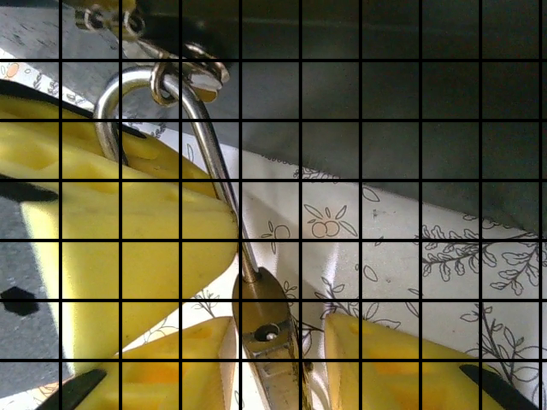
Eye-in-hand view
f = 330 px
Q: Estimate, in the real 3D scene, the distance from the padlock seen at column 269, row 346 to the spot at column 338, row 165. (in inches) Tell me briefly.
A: Best guess: 2.0 inches.
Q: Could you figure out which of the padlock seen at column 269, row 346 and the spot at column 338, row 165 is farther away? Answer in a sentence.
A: My answer is the spot at column 338, row 165.
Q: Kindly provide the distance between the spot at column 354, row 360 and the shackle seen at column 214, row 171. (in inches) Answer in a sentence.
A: It's about 1.9 inches.
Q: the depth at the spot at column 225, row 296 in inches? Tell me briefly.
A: Around 4.4 inches.
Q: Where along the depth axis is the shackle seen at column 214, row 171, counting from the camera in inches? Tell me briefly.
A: Looks like 2.8 inches.
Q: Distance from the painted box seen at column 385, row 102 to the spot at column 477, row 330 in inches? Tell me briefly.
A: Estimated: 2.5 inches.
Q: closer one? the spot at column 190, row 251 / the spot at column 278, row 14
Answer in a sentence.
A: That would be the spot at column 278, row 14.
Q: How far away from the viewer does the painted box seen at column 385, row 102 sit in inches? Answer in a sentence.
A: It's about 2.2 inches away.
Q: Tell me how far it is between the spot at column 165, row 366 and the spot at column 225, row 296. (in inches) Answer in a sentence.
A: They're about 1.6 inches apart.
